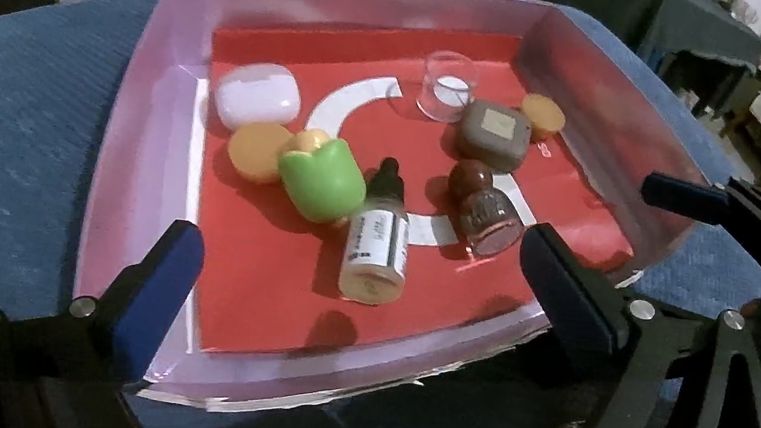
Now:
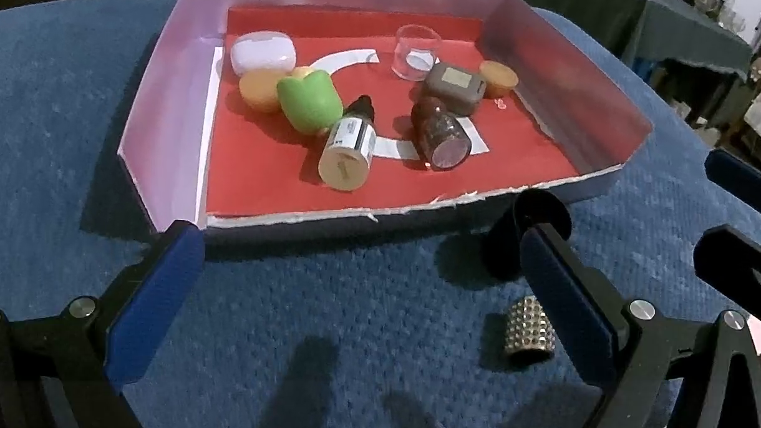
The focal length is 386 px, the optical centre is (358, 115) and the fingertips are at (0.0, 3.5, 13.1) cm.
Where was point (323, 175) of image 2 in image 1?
[344, 289]
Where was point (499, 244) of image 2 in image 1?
[551, 361]
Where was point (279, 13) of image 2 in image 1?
[278, 35]
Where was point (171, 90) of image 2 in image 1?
[146, 142]
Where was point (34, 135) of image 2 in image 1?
out of view
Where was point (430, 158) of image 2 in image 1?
[473, 244]
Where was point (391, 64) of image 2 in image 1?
[416, 98]
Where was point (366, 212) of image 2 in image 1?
[405, 358]
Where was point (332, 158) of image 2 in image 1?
[357, 278]
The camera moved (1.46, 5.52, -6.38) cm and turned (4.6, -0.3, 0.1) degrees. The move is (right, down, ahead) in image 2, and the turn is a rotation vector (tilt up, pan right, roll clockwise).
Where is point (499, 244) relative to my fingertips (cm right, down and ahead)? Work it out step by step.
Match in image 1: (551, 361)
Lens distortion: too large to triangulate
Estimated depth: about 18.4 cm
Right of the camera: about 7.4 cm
Down from the camera: about 6.7 cm
From the fingertips = (right, down, depth) - fingertips = (7.4, 6.7, 18.4) - (0.0, 3.5, 13.1) = (7.4, 3.2, 5.3) cm
Is that point where the fingertips would close? no
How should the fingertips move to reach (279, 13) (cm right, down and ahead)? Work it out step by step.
Match in image 1: (278, 35)
Lens distortion: small
Without the rotation = (278, 35) rotated by (-4.6, 0.3, -0.1) degrees = (281, 67)
Parallax in y = 67 - 13 = 54 px
Pixels from centre = 67 - 115 = -48 px
Depth = (focal length * move down - pixels from centre * move ahead) / parallax = (386 * 5.52 - (-48) * (-6.38)) / 54 = (2130.72 - 306.24) / 54 = 1824.48 / 54 = 33.8 cm
Right of the camera: about -7.2 cm
Down from the camera: about -9.3 cm
From the fingertips = (right, down, depth) - fingertips = (-7.2, -9.3, 33.8) - (0.0, 3.5, 13.1) = (-7.2, -12.8, 20.7) cm
Is that point where the fingertips would close? no
